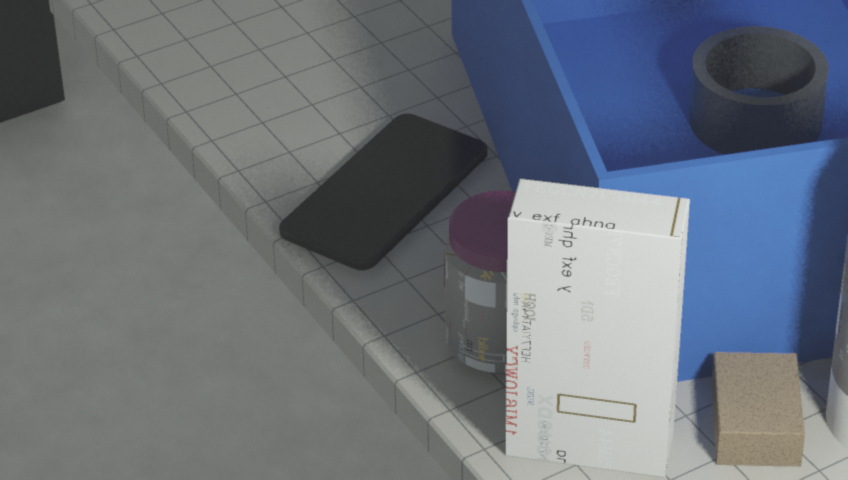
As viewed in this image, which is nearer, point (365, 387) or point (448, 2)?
point (448, 2)

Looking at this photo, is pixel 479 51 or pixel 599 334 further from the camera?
pixel 479 51

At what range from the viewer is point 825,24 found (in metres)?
1.829

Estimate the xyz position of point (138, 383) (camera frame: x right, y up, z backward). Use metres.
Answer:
(-0.298, -0.150, -2.576)

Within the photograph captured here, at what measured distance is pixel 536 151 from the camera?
158.5 cm

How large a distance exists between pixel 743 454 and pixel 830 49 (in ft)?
1.437

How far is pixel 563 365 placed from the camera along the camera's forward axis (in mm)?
1433

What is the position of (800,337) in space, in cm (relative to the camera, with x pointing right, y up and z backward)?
(23.4, -6.1, -153.6)

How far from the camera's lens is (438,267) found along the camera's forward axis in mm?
1626

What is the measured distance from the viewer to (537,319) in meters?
1.414

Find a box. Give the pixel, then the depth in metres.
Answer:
(594, 325), 1.408 metres

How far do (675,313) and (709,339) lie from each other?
0.136m

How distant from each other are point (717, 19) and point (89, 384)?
984 millimetres

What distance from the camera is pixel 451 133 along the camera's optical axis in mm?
1724

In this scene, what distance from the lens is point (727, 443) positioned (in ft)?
4.817

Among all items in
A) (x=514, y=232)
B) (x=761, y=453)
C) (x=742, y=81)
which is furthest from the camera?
(x=742, y=81)

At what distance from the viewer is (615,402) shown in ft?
4.734

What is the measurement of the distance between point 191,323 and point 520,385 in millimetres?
1236
